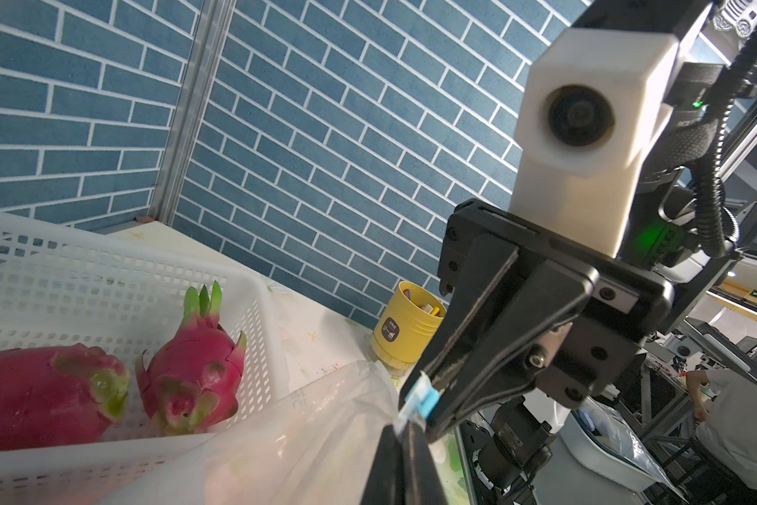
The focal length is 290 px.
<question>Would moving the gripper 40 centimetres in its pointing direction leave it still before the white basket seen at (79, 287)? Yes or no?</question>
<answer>no</answer>
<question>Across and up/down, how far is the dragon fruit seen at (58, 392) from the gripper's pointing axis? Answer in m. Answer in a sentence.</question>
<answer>To line the gripper up with the dragon fruit seen at (58, 392) in its own frame, it should move 0.246 metres left and 0.085 metres down.</answer>
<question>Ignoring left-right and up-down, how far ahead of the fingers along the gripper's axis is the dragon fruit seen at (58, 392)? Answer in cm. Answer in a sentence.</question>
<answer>Moving straight along its axis, the tool tip reaches the level of the dragon fruit seen at (58, 392) after 8.6 centimetres.</answer>
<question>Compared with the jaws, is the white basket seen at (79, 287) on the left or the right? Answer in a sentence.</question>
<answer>With the gripper as reference, the white basket seen at (79, 287) sits to the left.</answer>
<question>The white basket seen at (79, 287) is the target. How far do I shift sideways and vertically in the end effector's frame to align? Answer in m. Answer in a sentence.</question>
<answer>Aligning the claw with the white basket seen at (79, 287) in the gripper's frame takes 0.366 metres left and 0.086 metres down.</answer>
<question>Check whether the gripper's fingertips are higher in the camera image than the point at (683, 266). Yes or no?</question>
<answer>No.</answer>
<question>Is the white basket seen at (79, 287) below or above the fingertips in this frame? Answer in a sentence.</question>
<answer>The white basket seen at (79, 287) appears above the fingertips in the frame.</answer>
